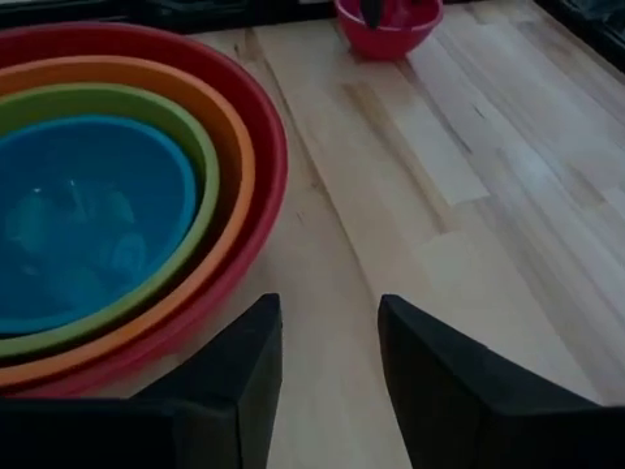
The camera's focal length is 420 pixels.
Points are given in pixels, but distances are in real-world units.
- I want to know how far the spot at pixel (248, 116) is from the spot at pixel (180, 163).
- 0.050 m
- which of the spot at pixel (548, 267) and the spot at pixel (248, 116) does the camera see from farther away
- the spot at pixel (548, 267)
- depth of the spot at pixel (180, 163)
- 0.253 m
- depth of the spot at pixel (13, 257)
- 0.256 m
